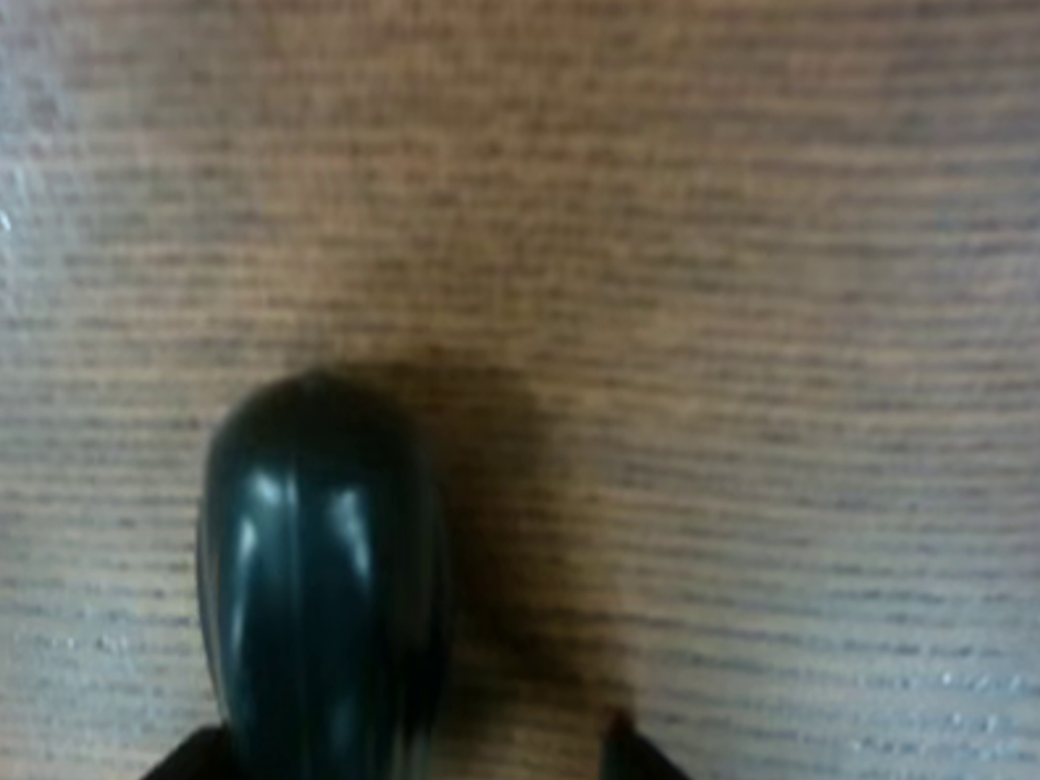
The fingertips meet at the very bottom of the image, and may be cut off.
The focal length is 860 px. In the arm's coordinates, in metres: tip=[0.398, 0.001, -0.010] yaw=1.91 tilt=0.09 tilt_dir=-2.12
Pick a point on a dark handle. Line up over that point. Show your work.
Dark handle: at (326, 592)
Going straight down, the gripper lands at: (421, 769)
Offset right in the picture ~ -0.007 m
Offset up in the picture ~ 0.029 m
Picture right, in the arm's axes = (cos(yaw), sin(yaw)) = (cos(1.91), sin(1.91)) = (-0.333, 0.943)
Picture up, in the arm's axes = (-sin(yaw), cos(yaw)) = (-0.943, -0.333)
Move = offset right * picture right + offset up * picture up = -0.007 * (-0.333, 0.943) + 0.029 * (-0.943, -0.333) = (-0.025, -0.016) m
Target = tip + move = (0.398, 0.001) + (-0.025, -0.016) = (0.373, -0.015) m
Length of the move = sqrt((-0.025)**2 + (-0.016)**2) = 0.030 m
Already lined up (within 0.02 m)? 0.030 >= 0.02, so no
